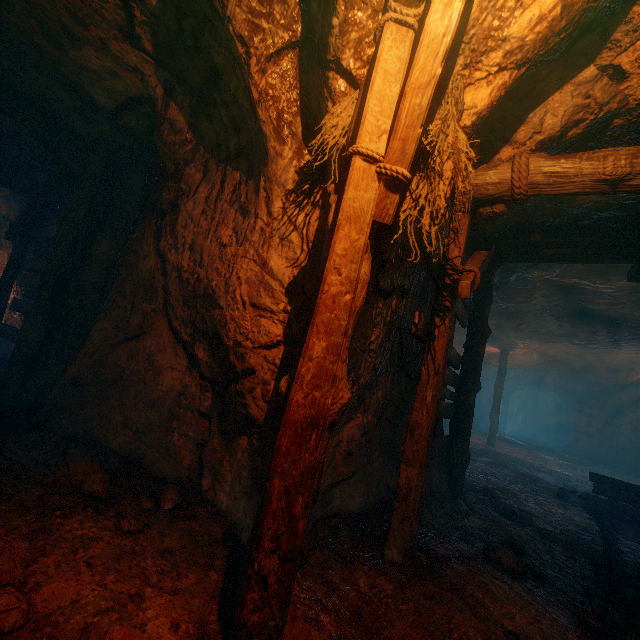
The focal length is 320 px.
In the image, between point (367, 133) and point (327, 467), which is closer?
point (367, 133)

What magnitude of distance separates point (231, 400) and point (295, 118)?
282 centimetres

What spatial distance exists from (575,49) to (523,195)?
43.0 inches

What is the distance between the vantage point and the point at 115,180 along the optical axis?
5762mm

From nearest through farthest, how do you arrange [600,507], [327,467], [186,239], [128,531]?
[128,531]
[327,467]
[186,239]
[600,507]

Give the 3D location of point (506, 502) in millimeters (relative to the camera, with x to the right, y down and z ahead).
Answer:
(3228, 3159, 5539)

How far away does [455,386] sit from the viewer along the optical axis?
5230 mm

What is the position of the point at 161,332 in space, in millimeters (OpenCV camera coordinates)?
(-2051, 162, 4141)

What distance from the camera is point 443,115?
7.68 ft

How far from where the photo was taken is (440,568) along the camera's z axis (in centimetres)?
290

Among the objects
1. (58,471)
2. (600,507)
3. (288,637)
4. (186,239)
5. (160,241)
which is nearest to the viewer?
(288,637)

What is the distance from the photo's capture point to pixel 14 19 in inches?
139

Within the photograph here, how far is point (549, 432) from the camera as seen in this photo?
28891 mm

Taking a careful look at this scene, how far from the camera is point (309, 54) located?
9.06ft

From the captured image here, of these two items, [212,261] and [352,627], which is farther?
[212,261]

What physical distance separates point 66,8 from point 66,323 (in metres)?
3.99

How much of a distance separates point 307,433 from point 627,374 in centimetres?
2034

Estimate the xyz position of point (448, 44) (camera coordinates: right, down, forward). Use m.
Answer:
(0.72, -1.55, 1.80)

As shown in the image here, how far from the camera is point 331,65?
2.42 meters

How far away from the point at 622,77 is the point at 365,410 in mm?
3922

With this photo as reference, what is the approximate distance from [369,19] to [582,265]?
6689mm

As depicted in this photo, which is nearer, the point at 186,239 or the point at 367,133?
the point at 367,133

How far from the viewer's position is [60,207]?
269 inches
